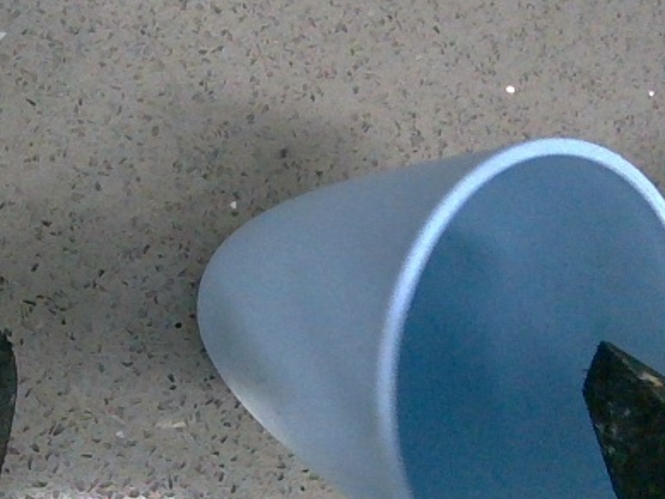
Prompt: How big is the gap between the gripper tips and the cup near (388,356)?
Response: The cup near (388,356) is 0.014 m away.

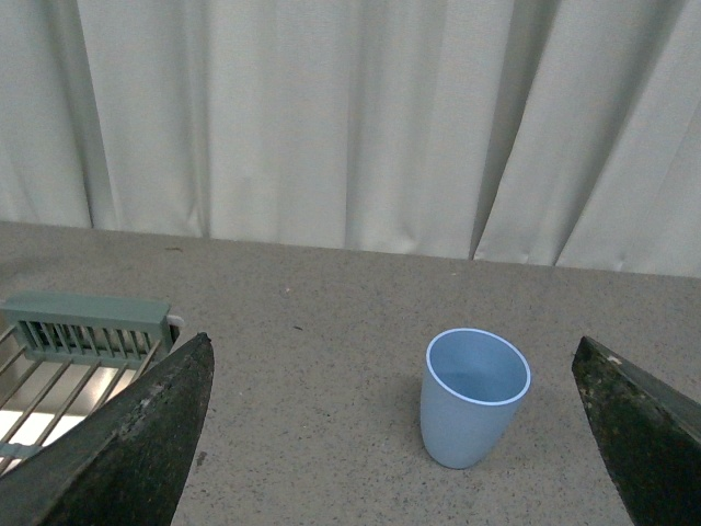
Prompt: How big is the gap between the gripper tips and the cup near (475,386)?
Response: The cup near (475,386) is 0.311 m away.

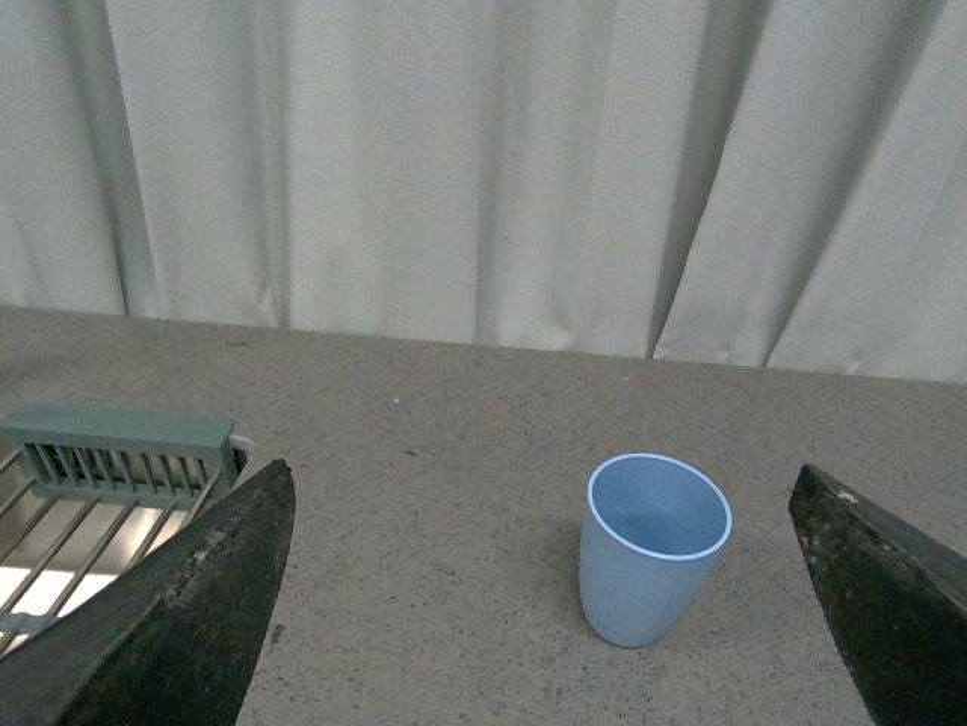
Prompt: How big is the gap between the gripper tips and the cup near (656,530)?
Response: The cup near (656,530) is 0.309 m away.

